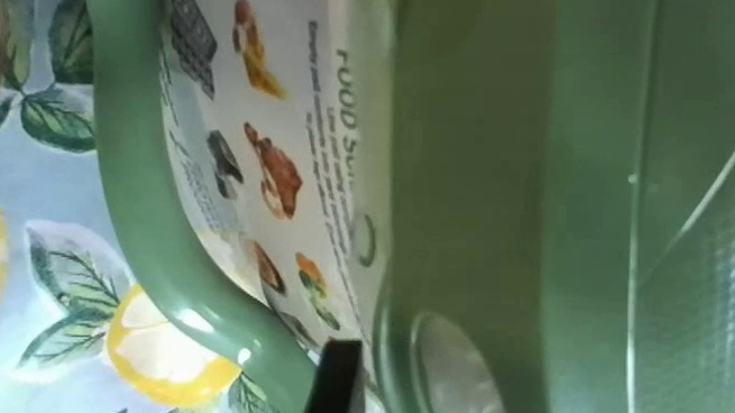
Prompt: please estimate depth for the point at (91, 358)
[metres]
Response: Looks like 0.317 metres.

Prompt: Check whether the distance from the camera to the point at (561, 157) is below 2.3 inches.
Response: no

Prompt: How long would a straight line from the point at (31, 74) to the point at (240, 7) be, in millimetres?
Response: 123 millimetres

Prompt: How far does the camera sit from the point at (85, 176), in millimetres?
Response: Depth: 295 millimetres.

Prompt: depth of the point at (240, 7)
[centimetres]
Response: About 18.1 centimetres from the camera.

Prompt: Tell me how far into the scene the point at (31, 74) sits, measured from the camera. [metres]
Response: About 0.275 metres from the camera.

